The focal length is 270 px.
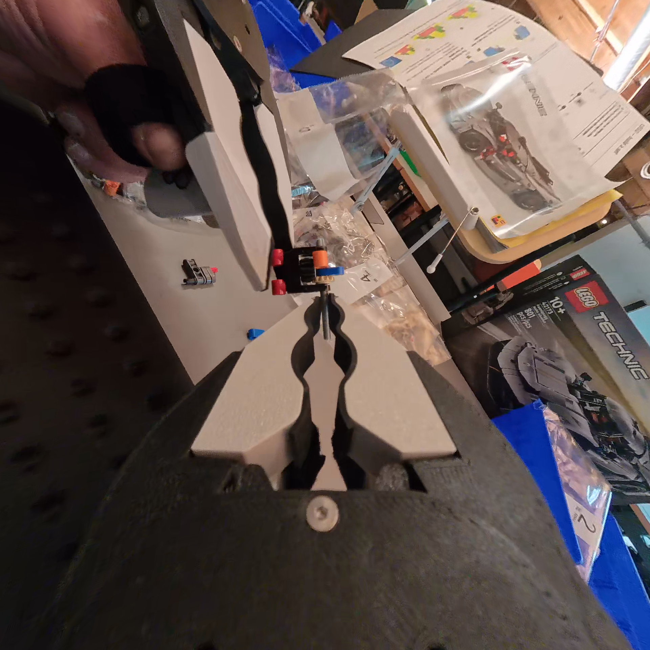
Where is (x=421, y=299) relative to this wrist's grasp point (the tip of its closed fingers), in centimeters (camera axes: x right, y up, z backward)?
(21.5, 4.1, -45.7)

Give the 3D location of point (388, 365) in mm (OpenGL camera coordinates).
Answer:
(21, -13, -89)

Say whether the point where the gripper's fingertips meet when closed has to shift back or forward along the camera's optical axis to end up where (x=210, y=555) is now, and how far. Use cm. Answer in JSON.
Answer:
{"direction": "back", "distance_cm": 10.8}

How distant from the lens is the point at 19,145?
0.160 meters

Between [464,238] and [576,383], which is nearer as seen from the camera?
[464,238]

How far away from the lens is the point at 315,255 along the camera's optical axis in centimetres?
14.2

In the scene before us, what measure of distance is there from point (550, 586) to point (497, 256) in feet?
1.312

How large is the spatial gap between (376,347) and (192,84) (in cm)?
11.6

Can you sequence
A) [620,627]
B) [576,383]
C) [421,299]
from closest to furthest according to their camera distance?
[620,627] < [576,383] < [421,299]

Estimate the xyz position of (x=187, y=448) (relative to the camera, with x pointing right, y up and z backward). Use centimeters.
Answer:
(-3.2, -2.9, -6.4)

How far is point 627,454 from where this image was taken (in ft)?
1.485

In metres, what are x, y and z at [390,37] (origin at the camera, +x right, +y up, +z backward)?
(0.112, 0.491, -0.465)

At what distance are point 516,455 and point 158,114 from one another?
0.558ft

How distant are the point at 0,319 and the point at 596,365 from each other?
0.678 metres

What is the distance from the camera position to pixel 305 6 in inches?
69.41

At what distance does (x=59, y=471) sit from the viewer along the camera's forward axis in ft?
0.373

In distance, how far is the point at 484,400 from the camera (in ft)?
1.832

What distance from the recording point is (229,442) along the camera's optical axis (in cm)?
6.5

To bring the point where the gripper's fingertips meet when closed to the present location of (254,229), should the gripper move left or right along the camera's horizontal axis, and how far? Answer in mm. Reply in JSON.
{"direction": "left", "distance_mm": 32}

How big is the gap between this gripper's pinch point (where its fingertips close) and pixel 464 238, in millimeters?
306

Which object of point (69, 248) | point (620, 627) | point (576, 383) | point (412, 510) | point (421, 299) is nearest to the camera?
point (412, 510)

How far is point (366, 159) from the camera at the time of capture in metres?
0.292

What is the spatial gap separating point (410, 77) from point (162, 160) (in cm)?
46.9

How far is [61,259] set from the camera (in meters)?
0.148

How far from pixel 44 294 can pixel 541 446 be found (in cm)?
54.2

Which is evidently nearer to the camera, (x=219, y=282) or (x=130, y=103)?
(x=130, y=103)
